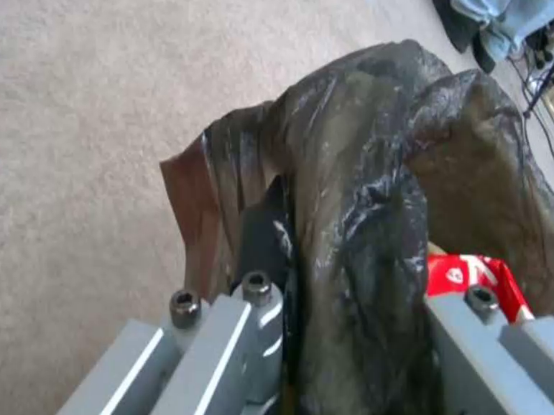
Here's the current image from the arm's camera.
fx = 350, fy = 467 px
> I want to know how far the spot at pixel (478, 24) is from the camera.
121.8 cm
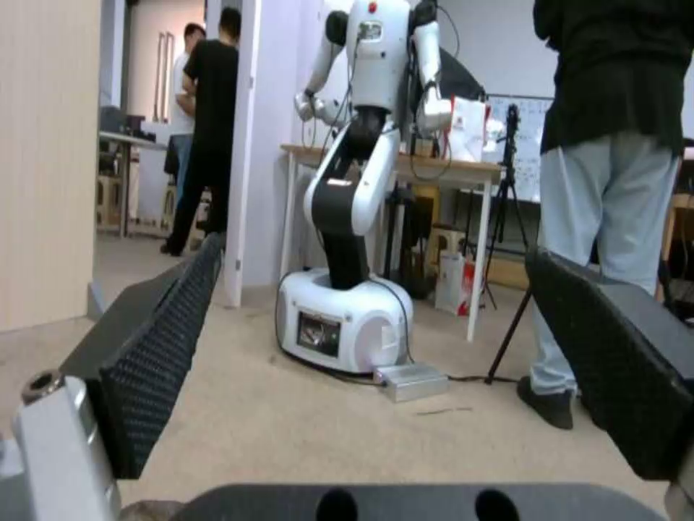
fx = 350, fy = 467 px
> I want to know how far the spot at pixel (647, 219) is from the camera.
110.0 cm
